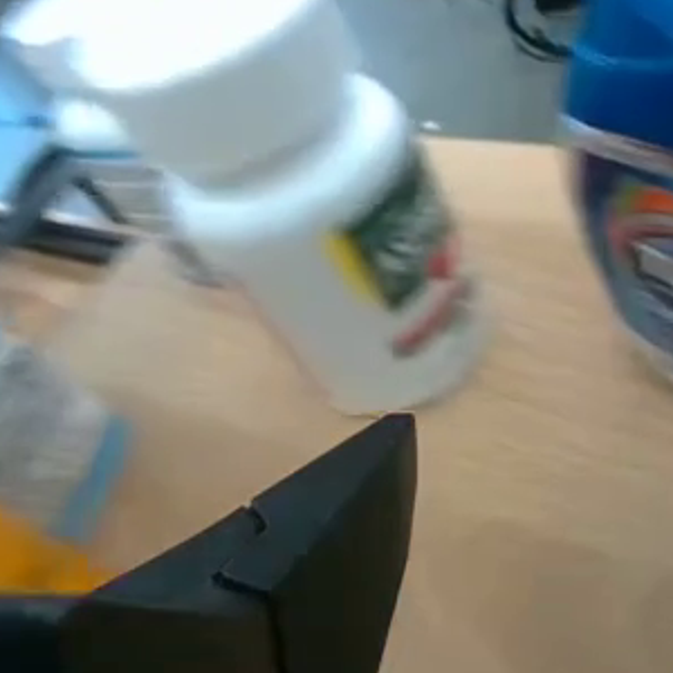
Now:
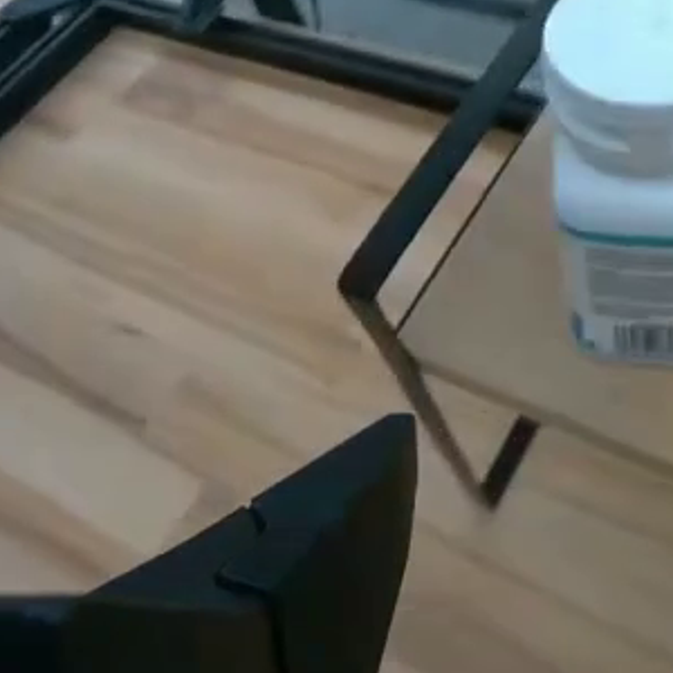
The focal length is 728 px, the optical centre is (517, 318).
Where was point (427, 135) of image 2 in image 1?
hidden
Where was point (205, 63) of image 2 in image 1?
[32, 266]
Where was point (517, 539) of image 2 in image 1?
out of view
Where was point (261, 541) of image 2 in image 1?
on the gripper
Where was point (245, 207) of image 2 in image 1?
hidden
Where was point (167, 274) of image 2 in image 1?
out of view
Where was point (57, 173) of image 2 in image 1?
out of view
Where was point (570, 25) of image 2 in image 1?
out of view
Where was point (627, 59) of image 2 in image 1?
out of view
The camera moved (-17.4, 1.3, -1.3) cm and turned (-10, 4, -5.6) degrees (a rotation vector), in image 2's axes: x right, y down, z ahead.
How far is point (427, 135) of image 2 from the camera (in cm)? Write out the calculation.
Match in image 1: hidden, so can't triangulate
Depth by eye ~ 44.8 cm
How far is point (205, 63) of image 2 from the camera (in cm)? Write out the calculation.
Match in image 1: (32, 266)
Lens distortion: small
Corrected for the turn = (32, 266) rotated by (10, -4, 5.6) degrees = (-50, 74)
Shift in x = -50 - 205 = -255 px
Pixels from centre = -50 - 517 = -567 px
Depth = (focal length * move right - pixels from centre * move ahead) / shift = (728 * (-17.4) - (-567) * (-1.3)) / (-255) = (-12667.2 - 737.1) / (-255) = -13404.3 / (-255) = 52.6 cm
